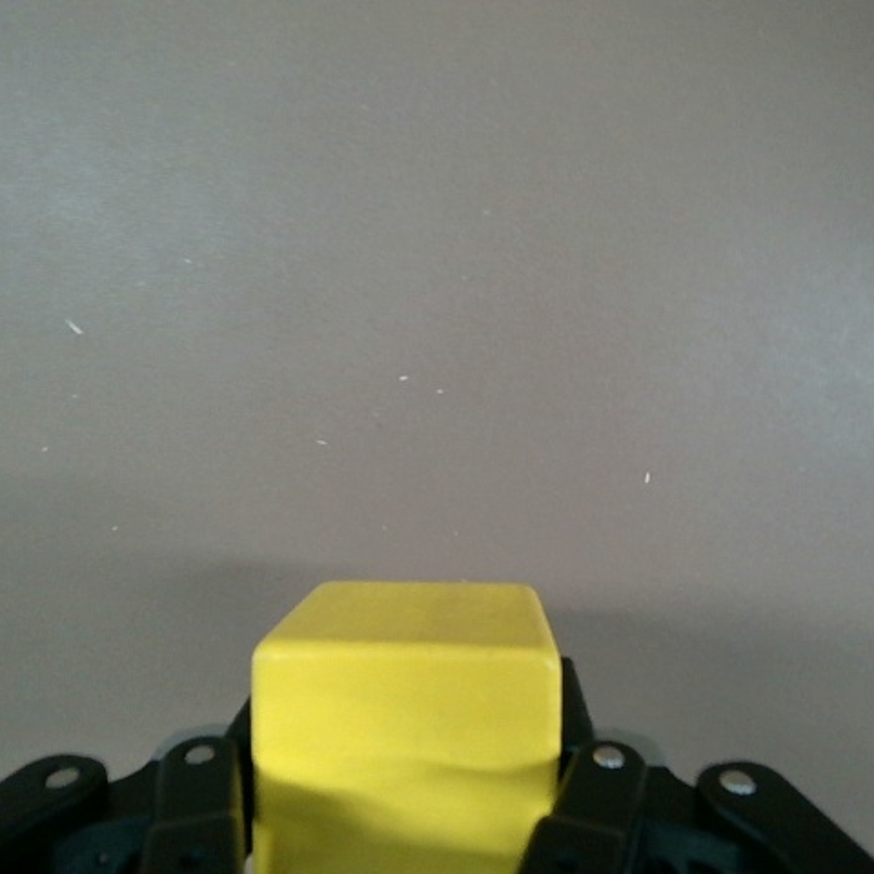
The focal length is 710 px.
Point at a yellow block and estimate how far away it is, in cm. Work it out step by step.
Pixel: (406, 705)
Opposite edges: (254, 728), (559, 728)
Apparent size = 559 - 254 = 305 px
Actual size ≈ 4.8 cm
Depth = focal length · actual size / apparent size = 710 · 4.8 / 305 = 11.2 cm
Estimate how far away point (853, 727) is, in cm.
25.1
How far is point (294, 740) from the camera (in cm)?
10.9
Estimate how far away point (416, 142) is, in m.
0.236
